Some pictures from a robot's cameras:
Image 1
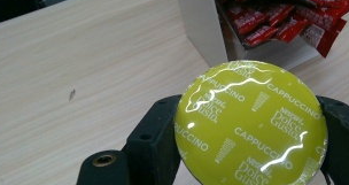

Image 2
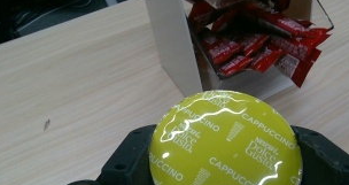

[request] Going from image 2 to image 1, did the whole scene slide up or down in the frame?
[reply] up
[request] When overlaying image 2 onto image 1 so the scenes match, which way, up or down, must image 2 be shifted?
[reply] up
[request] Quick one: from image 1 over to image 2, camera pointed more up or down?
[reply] up
